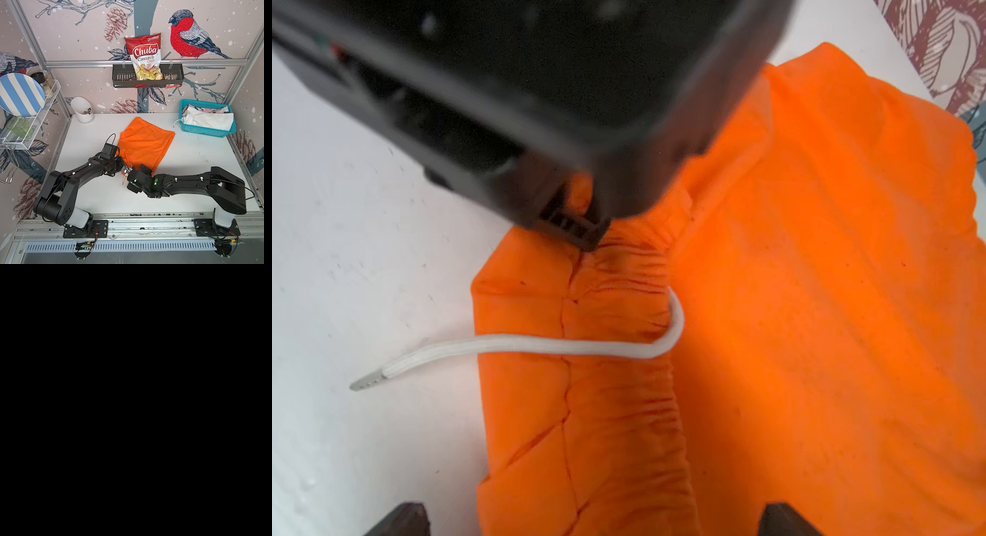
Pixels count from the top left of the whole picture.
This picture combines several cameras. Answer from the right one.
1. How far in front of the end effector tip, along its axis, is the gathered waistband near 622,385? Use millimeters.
about 54 mm
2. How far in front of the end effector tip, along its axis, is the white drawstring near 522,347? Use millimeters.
about 58 mm
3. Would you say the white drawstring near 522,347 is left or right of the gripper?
left
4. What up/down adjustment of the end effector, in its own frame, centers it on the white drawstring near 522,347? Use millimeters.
up by 14 mm
